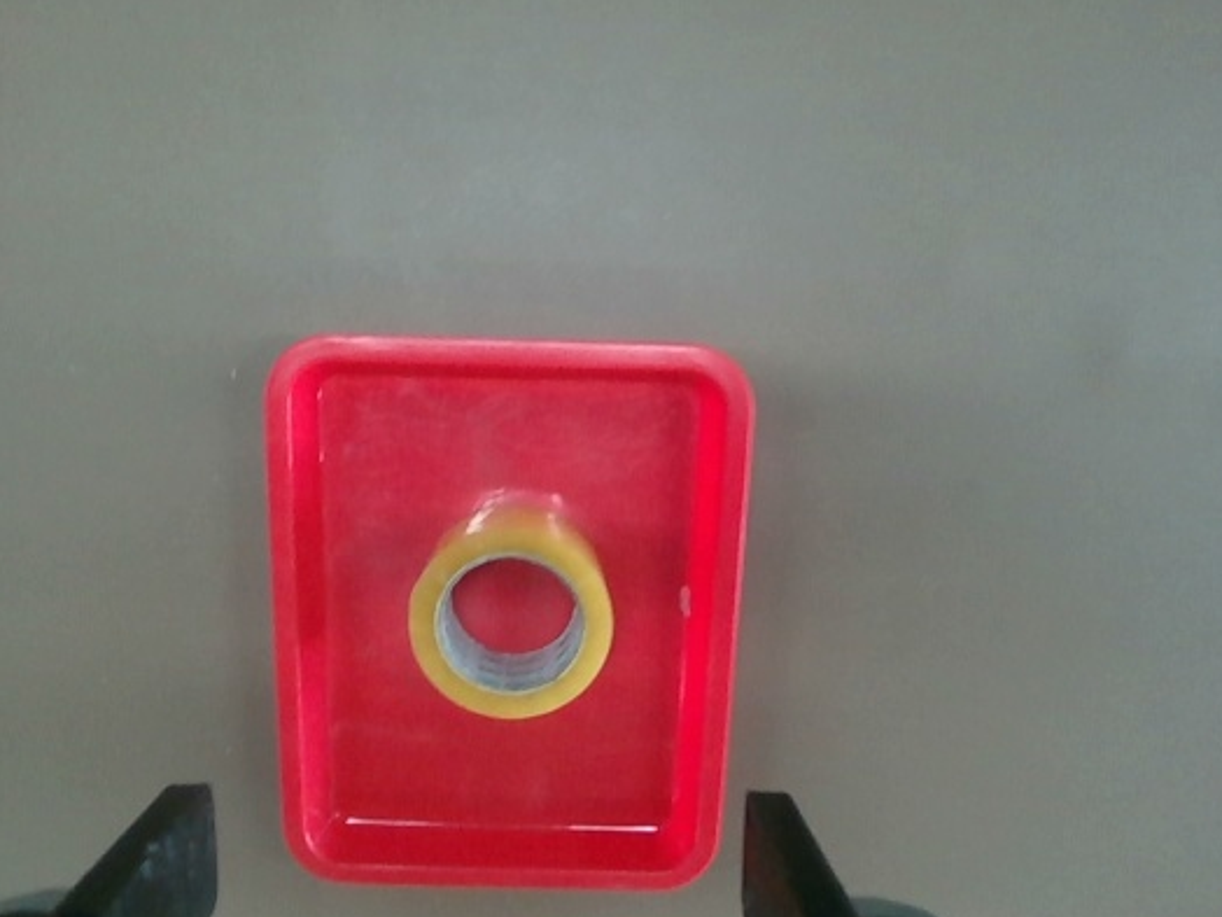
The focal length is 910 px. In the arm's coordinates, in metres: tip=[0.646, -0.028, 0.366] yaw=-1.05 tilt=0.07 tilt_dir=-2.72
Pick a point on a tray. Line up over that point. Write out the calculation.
Tray: pixel (714, 621)
Where the gripper would land: (526, 470)
Gap right in the image ≈ 0.108 m
Gap up in the image ≈ -0.089 m
Image right, in the arm's axes = (cos(yaw), sin(yaw)) = (cos(-1.05), sin(-1.05)) = (0.498, -0.867)
Image up, in the arm's axes = (-sin(yaw), cos(yaw)) = (0.867, 0.498)
Move = gap right × image right + gap up × image up = 0.108 × (0.498, -0.867) + (-0.089) × (0.867, 0.498) = (-0.023, -0.138) m
Target = tip + move = (0.646, -0.028) + (-0.023, -0.138) = (0.623, -0.166) m
Distance to move = √((-0.023)² + (-0.138)²) = 0.140 m
Lined up before moving (within 0.02 m)? 0.140 ≥ 0.02, so no
